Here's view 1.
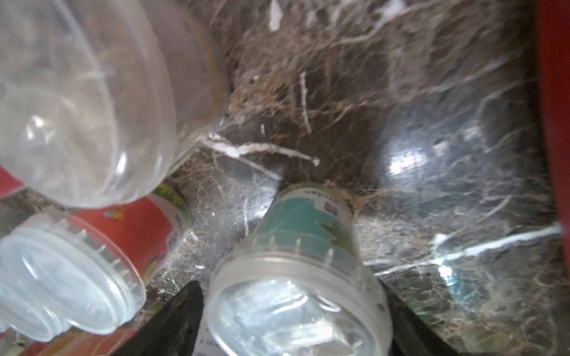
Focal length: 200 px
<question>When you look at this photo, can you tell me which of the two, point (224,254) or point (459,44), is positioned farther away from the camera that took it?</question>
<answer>Point (224,254)</answer>
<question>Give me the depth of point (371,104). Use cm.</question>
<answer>Around 9.3 cm</answer>
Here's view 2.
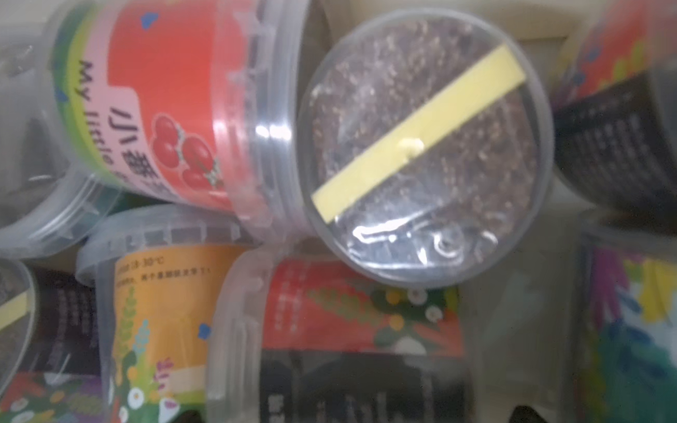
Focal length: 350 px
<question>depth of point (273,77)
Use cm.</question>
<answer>Around 8.1 cm</answer>
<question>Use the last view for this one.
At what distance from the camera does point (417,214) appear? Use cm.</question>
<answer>Around 7.9 cm</answer>
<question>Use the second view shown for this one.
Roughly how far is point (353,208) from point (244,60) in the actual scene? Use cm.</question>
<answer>Around 4.0 cm</answer>
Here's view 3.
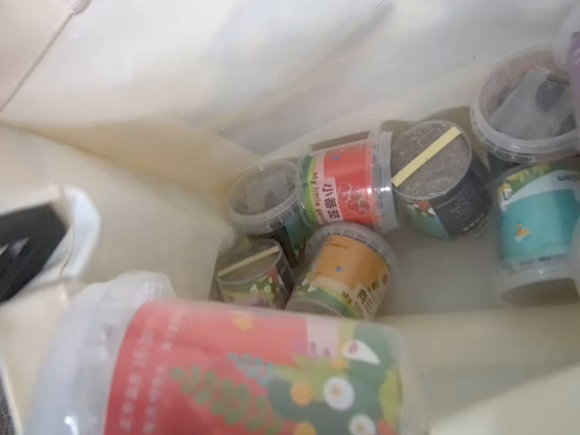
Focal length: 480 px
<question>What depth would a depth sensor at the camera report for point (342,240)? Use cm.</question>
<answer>Around 34.5 cm</answer>
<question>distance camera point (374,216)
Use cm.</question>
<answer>Around 34.6 cm</answer>
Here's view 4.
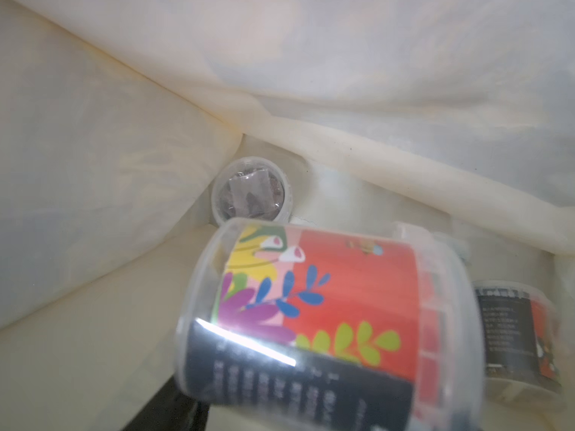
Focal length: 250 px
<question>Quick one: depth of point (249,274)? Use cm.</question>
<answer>Around 6.2 cm</answer>
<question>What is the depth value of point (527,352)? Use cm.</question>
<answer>Around 16.2 cm</answer>
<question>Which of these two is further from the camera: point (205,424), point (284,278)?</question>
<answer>Point (205,424)</answer>
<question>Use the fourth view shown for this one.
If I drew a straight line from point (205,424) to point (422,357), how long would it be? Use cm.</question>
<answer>Around 8.0 cm</answer>
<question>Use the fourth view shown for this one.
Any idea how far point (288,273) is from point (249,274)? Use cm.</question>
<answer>Around 0.9 cm</answer>
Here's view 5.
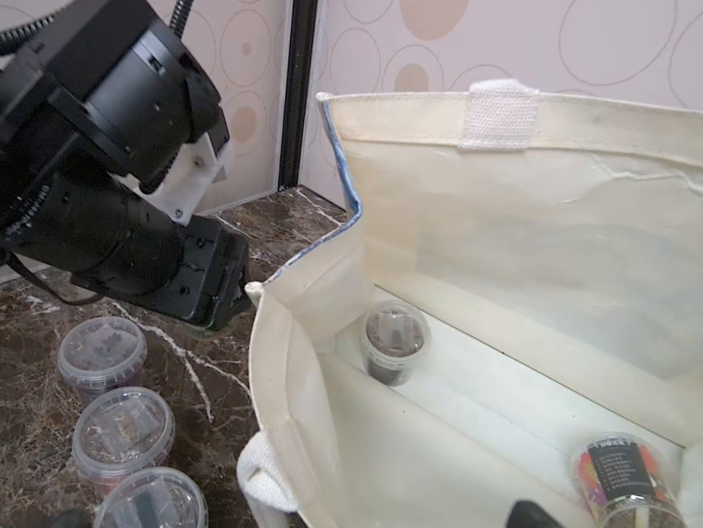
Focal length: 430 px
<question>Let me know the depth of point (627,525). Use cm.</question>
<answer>Around 34.0 cm</answer>
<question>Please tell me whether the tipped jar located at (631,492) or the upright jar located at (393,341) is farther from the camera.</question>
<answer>The upright jar</answer>
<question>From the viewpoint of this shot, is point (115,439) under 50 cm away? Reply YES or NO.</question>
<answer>YES</answer>
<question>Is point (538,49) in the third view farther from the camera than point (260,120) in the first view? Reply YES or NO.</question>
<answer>YES</answer>
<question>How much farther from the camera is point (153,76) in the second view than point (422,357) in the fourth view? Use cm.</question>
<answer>3.8 cm</answer>
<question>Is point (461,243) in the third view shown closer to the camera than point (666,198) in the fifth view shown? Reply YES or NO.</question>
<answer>NO</answer>
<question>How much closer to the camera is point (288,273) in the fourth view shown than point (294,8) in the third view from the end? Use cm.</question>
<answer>20.0 cm</answer>
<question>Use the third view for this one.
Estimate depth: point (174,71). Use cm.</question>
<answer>Around 26.8 cm</answer>
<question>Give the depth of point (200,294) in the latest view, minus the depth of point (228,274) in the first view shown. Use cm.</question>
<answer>18.3 cm</answer>
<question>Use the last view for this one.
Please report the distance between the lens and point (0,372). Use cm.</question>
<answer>Around 36.7 cm</answer>
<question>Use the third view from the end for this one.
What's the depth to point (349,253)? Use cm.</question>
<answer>Around 33.9 cm</answer>
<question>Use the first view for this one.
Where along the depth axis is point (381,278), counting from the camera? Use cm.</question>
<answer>Around 13.5 cm</answer>
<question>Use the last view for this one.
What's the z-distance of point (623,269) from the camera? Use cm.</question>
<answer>Around 33.7 cm</answer>
